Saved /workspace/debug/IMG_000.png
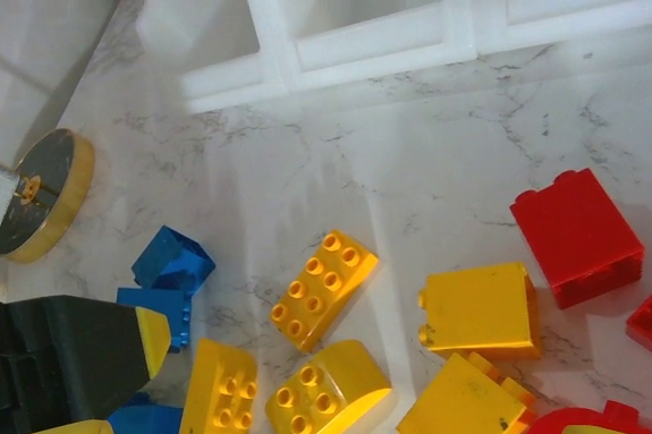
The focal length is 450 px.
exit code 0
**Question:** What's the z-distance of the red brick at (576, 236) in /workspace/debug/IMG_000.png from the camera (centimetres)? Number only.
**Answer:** 16.1

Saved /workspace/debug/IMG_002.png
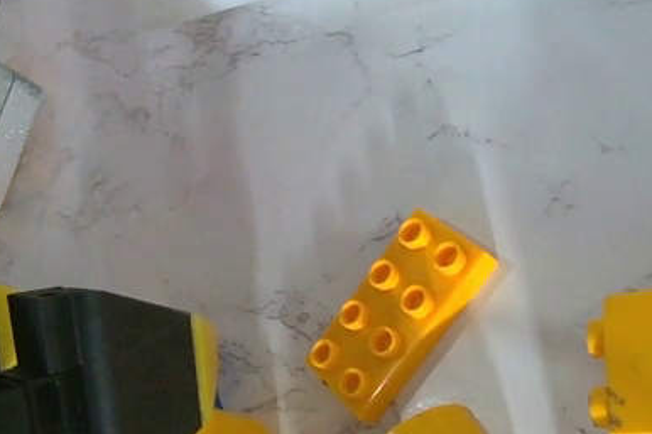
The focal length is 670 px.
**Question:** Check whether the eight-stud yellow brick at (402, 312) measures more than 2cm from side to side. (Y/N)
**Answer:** Y

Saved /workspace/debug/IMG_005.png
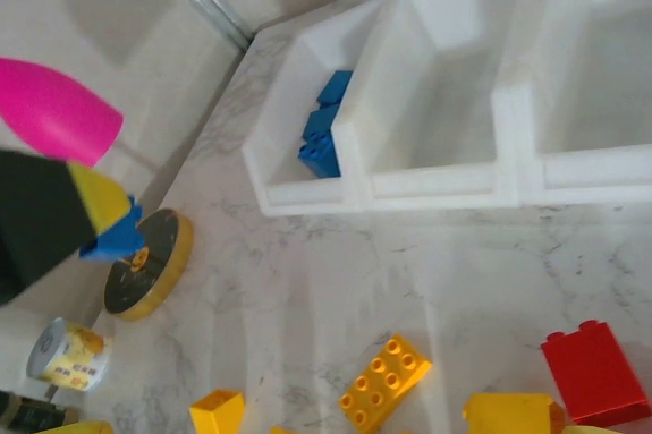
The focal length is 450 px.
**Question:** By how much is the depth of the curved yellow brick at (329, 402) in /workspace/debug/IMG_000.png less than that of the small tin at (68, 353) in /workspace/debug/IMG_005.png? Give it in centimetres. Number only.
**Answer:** 29.9

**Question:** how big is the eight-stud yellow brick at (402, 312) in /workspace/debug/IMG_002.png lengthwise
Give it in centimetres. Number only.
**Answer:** 6.3

